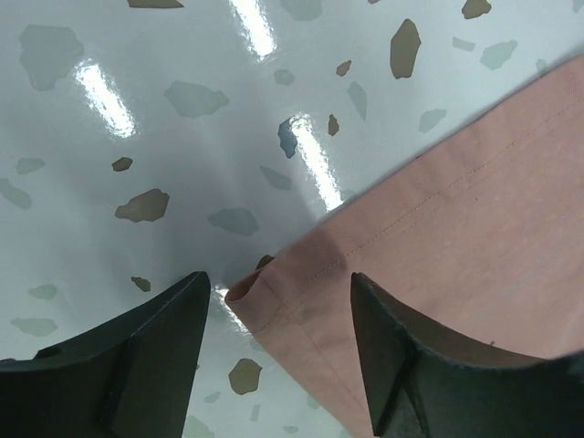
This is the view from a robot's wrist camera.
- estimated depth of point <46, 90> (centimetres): 11.8
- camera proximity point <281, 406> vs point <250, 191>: point <250, 191>
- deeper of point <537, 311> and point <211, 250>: point <537, 311>
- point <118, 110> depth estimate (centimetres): 12.4
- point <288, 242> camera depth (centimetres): 15.3
